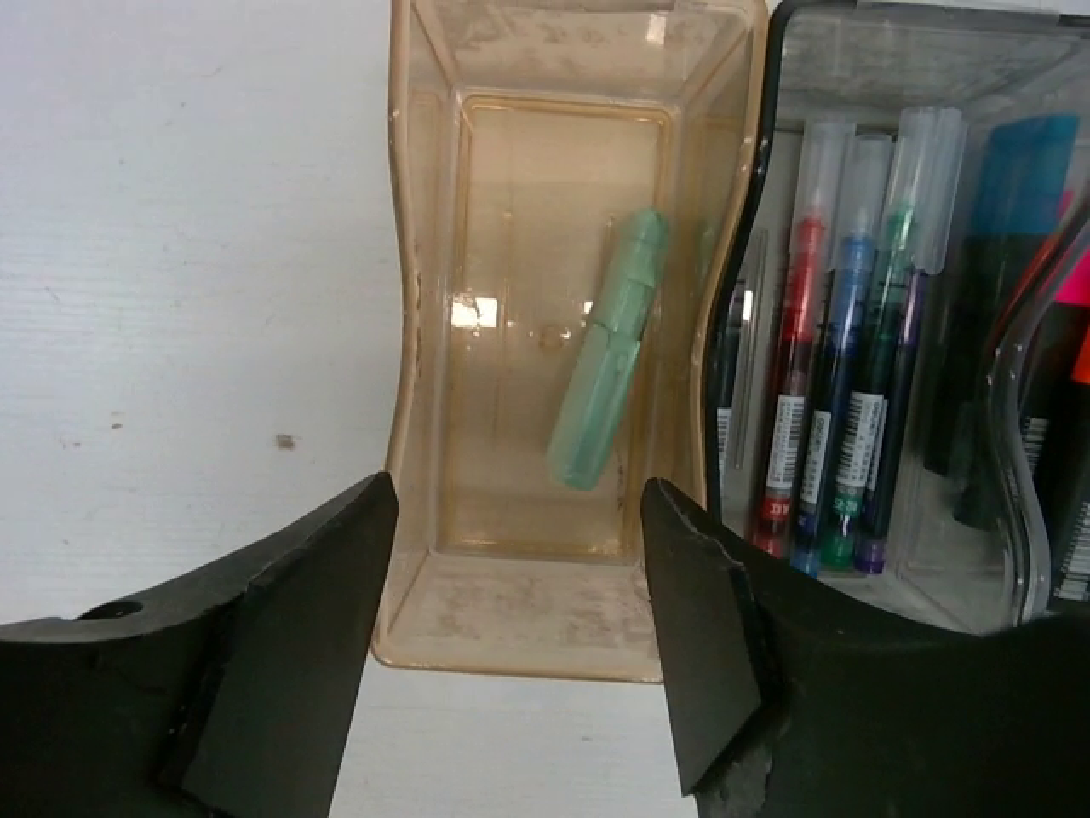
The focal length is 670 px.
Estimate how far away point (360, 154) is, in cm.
20.5
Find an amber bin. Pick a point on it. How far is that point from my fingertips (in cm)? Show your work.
Where the fingertips would meet: pixel (517, 493), depth ≈ 14.9 cm
Amber bin: pixel (550, 118), depth ≈ 20.3 cm
Ahead = object depth − fingertip depth = 20.3 − 14.9 = 5.4 cm
Right of the fingertips ≈ 0.8 cm
Down from the fingertips ≈ -10.8 cm
Distance = √(ahead² + right² + down²) = √(5.4² + 0.8² + (-10.8)²) = 12.1 cm
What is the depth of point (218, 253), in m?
0.209
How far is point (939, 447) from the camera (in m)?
0.208
